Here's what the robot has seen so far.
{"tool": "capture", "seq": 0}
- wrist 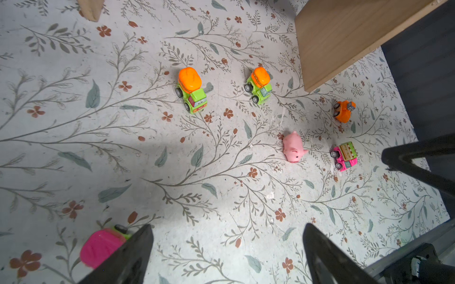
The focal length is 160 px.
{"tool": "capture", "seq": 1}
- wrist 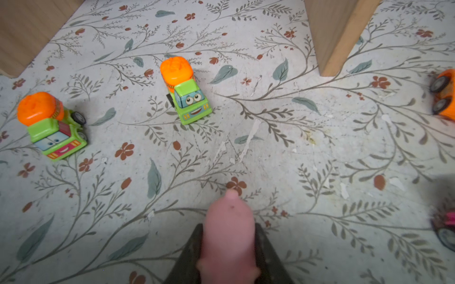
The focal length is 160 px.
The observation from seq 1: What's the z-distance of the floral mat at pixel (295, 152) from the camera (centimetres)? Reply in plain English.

The floral mat at pixel (295, 152) lies at roughly 12.9 cm from the camera.

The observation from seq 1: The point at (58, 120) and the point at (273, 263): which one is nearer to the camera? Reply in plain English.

In the depth comparison of the point at (58, 120) and the point at (273, 263), the closer one is the point at (273, 263).

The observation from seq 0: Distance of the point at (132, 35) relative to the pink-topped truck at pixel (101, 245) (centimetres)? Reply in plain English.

The actual distance between the pink-topped truck at pixel (101, 245) and the point at (132, 35) is close to 24.6 cm.

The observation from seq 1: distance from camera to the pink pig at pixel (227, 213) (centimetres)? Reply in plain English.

The scene depth at the pink pig at pixel (227, 213) is 8.1 cm.

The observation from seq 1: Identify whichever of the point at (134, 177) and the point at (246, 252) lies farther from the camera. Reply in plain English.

Given the point at (134, 177) and the point at (246, 252), the farther one from the lens is the point at (134, 177).

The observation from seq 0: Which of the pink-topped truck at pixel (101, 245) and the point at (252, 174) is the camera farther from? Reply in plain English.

Between the pink-topped truck at pixel (101, 245) and the point at (252, 174), the greater distance from the camera belongs to the point at (252, 174).

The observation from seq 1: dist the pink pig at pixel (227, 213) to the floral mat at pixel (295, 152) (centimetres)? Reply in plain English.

The segment joining the pink pig at pixel (227, 213) and the floral mat at pixel (295, 152) has a length of 7.7 cm.

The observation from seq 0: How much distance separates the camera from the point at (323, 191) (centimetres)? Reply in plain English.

The point at (323, 191) appears at a camera distance of 29.5 cm.

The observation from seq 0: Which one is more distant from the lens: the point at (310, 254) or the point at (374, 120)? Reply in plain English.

Of the point at (310, 254) and the point at (374, 120), the more distant from the viewpoint is the point at (374, 120).

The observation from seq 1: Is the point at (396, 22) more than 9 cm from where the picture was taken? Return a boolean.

true

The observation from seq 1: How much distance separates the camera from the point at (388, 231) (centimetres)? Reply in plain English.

Looking through the camera, the point at (388, 231) is about 10.1 cm away.

